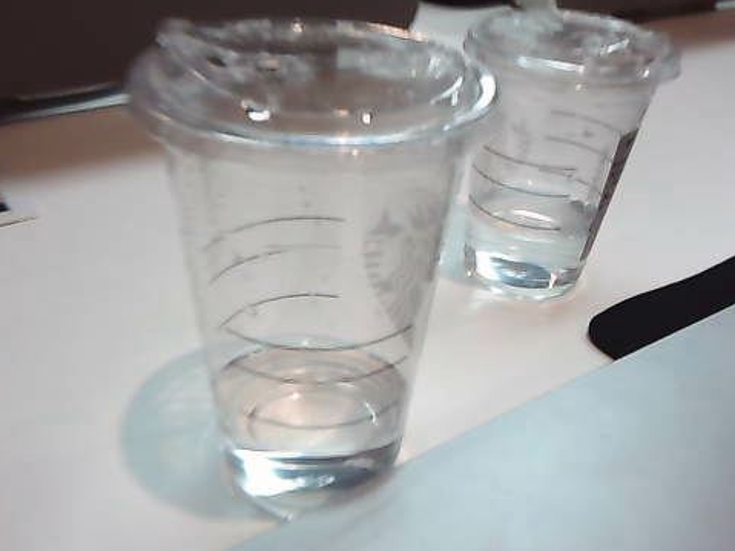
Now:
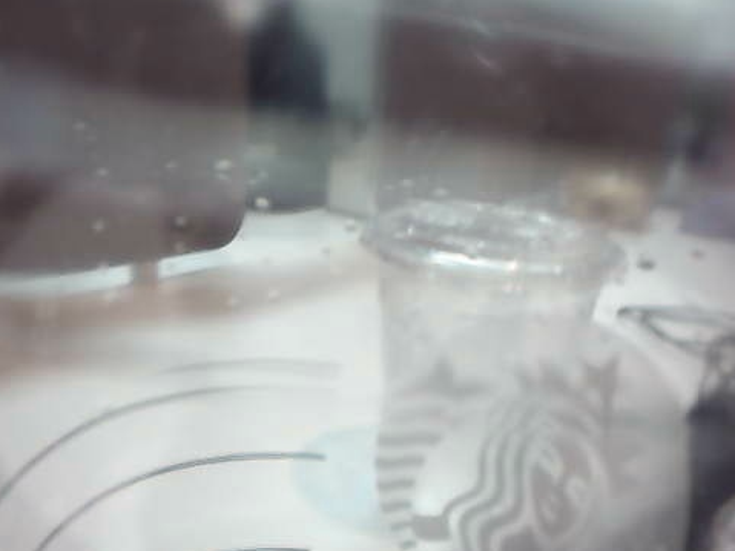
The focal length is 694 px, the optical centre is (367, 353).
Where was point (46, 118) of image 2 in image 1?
out of view
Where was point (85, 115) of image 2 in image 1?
out of view
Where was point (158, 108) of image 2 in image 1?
out of view
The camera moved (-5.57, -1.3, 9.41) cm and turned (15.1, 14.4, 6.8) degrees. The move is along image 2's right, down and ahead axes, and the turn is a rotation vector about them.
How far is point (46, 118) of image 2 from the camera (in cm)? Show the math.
Same point in image 1: out of view, so can't triangulate
Estimated depth ≈ 44.9 cm
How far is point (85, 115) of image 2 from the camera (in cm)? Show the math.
Same point in image 1: out of view, so can't triangulate
Estimated depth ≈ 46.9 cm
